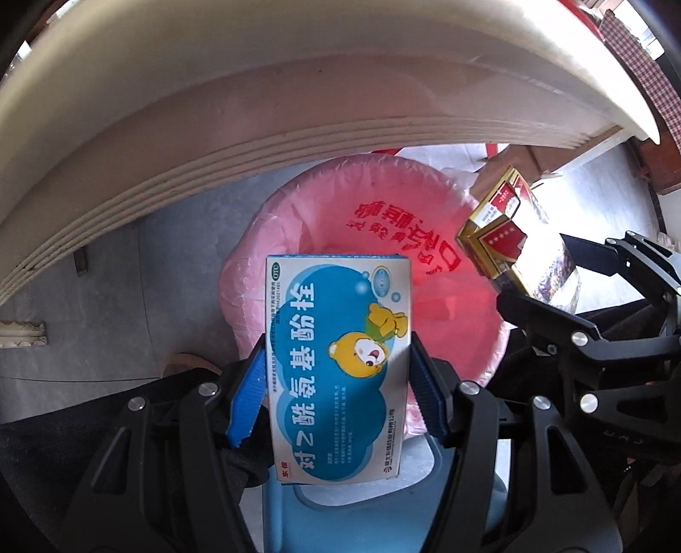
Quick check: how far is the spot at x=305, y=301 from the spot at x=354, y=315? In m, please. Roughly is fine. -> 0.02 metres
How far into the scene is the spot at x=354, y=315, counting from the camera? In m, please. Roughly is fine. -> 0.10 metres
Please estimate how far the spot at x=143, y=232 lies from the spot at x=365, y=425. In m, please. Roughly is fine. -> 0.57 metres
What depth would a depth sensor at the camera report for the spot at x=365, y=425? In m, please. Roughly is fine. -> 0.10 metres
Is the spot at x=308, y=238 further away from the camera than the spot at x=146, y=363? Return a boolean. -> false
